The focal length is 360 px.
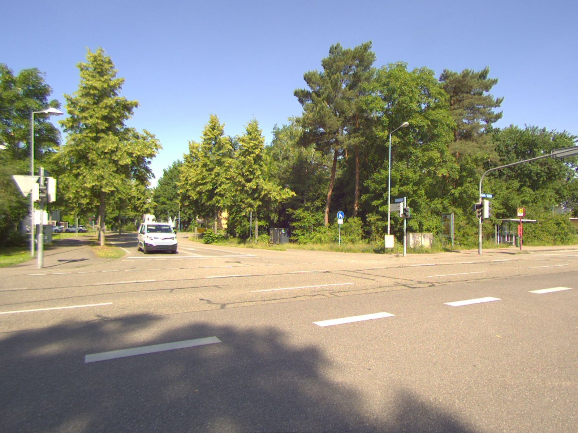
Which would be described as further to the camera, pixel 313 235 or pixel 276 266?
pixel 313 235

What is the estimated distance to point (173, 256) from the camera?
17.3 metres

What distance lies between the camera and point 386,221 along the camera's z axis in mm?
25498

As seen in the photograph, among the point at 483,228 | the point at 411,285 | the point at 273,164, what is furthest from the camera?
the point at 273,164

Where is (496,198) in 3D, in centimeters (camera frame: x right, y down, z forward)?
(2200, -185, 3778)

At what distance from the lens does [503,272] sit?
1137 centimetres

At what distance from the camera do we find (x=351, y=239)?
96.3 feet

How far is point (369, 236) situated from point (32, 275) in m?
23.4

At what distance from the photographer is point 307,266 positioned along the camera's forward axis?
12945mm

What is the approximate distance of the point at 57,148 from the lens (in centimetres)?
2292

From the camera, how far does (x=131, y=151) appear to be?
76.5 ft

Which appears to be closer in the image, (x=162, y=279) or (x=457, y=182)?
(x=162, y=279)

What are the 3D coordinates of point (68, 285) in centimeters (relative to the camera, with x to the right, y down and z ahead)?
(-533, 160, 858)

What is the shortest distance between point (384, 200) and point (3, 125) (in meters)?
26.4

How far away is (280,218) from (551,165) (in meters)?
33.0

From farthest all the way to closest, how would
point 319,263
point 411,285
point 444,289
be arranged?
1. point 319,263
2. point 411,285
3. point 444,289

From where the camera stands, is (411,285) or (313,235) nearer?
(411,285)

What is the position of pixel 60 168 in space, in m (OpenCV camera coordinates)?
(-15.52, -3.14, 24.12)

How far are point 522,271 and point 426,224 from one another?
19308mm

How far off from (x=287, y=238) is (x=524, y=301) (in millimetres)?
31506

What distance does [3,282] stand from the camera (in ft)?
29.8

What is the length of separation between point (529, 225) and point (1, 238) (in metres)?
44.9

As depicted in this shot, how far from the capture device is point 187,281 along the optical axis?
9383 millimetres
